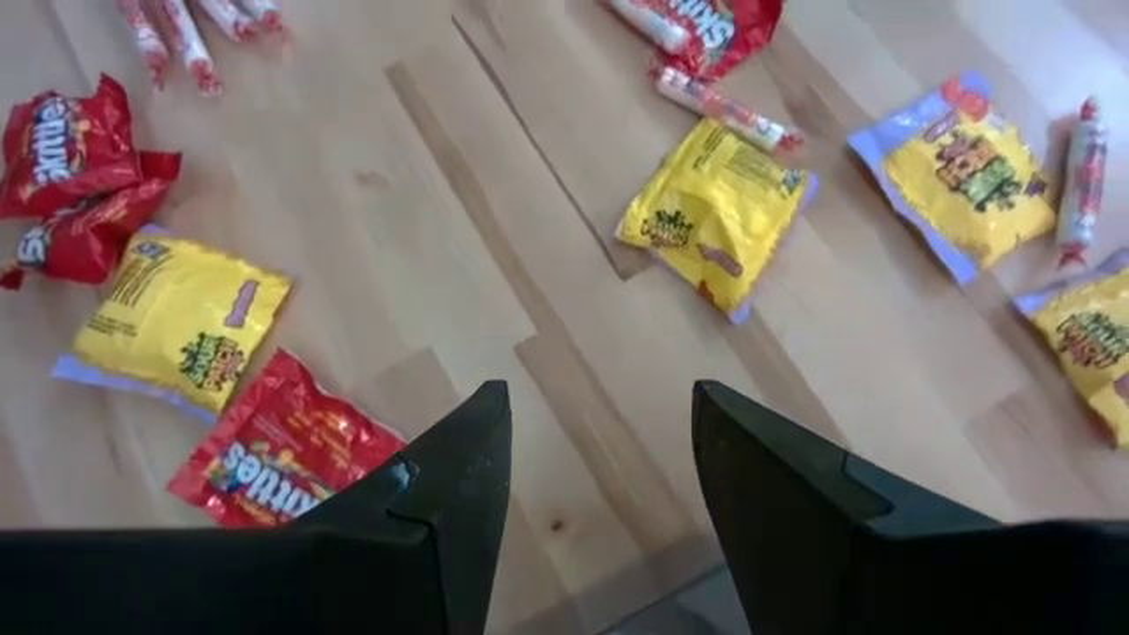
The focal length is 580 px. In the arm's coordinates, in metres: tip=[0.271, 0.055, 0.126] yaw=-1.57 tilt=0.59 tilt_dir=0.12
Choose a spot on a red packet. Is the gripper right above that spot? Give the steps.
Red packet: pixel (274, 440)
Spot straight below the gripper: (614, 431)
Offset right in the picture ~ -0.141 m
Offset up in the picture ~ -0.003 m
Picture right, in the arm's axes = (cos(yaw), sin(yaw)) = (cos(-1.57), sin(-1.57)) = (0.001, -1.000)
Picture up, in the arm's axes = (-sin(yaw), cos(yaw)) = (1.000, 0.001)
Move = offset right * picture right + offset up * picture up = -0.141 * (0.001, -1.000) + (-0.003) * (1.000, 0.001) = (-0.003, 0.141) m
Goal = tip + move = (0.271, 0.055) + (-0.003, 0.141) = (0.268, 0.196) m
Distance to move = sqrt((-0.003)**2 + 0.141**2) = 0.141 m
Lined up (within 0.02 m)? 0.141 >= 0.02, so no
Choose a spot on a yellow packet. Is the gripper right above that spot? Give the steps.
Yellow packet: pixel (717, 210)
Spot straight below the gripper: (614, 431)
Offset right in the picture ~ 0.045 m
Offset up in the picture ~ 0.091 m
Picture right, in the arm's axes = (cos(yaw), sin(yaw)) = (cos(-1.57), sin(-1.57)) = (0.001, -1.000)
Picture up, in the arm's axes = (-sin(yaw), cos(yaw)) = (1.000, 0.001)
Move = offset right * picture right + offset up * picture up = 0.045 * (0.001, -1.000) + 0.091 * (1.000, 0.001) = (0.091, -0.045) m
Goal = tip + move = (0.271, 0.055) + (0.091, -0.045) = (0.362, 0.010) m
Distance to move = sqrt(0.091**2 + (-0.045)**2) = 0.102 m
Lined up (within 0.02 m)? 0.102 >= 0.02, so no
